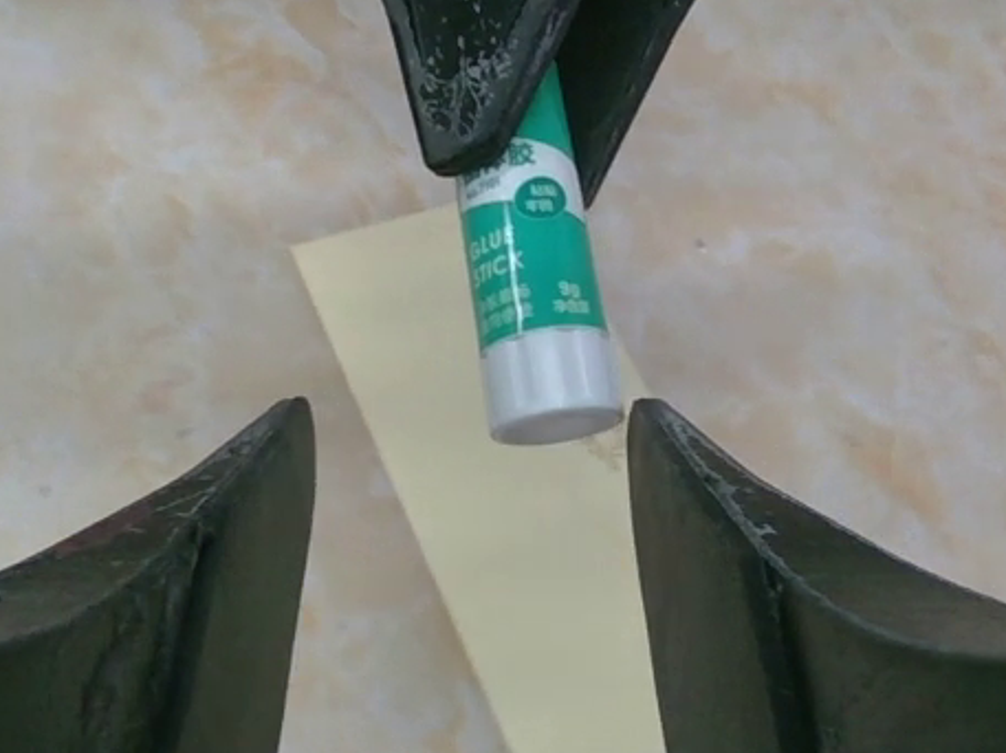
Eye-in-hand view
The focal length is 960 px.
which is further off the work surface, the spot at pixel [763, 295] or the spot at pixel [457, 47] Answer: It's the spot at pixel [457, 47].
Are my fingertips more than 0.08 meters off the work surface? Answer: Yes.
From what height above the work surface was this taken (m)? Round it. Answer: The camera is at 0.32 meters.
